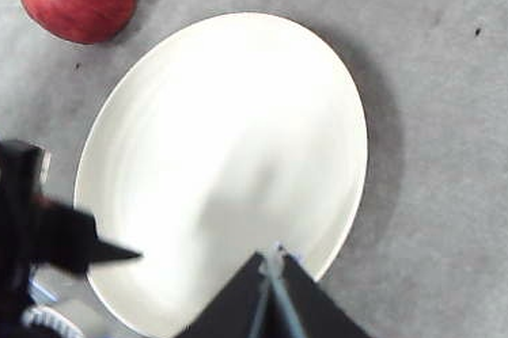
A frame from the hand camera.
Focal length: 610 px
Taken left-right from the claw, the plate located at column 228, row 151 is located three centimetres to the left.
